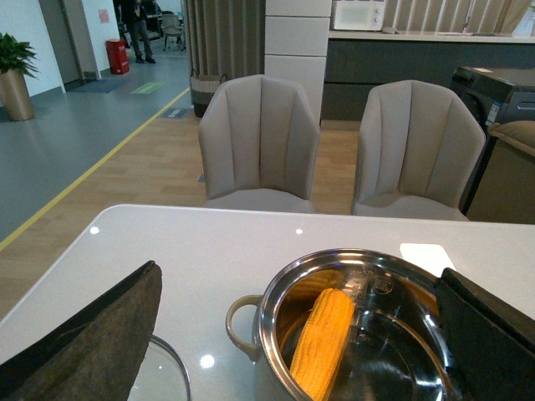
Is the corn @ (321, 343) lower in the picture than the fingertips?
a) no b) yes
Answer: b)
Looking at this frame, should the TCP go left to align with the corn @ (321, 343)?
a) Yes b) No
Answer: b)
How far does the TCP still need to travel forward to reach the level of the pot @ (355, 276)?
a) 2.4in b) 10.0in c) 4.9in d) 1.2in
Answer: b)
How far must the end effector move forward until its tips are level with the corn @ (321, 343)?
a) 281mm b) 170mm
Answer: b)
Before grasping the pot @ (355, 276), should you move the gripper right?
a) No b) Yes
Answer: b)
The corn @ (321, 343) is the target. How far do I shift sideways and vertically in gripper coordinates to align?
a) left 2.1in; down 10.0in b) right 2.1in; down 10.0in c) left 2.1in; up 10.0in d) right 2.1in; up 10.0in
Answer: b)
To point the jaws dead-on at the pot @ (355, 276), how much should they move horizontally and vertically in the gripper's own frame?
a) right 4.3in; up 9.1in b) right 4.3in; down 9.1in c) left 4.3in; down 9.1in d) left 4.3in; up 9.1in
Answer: b)
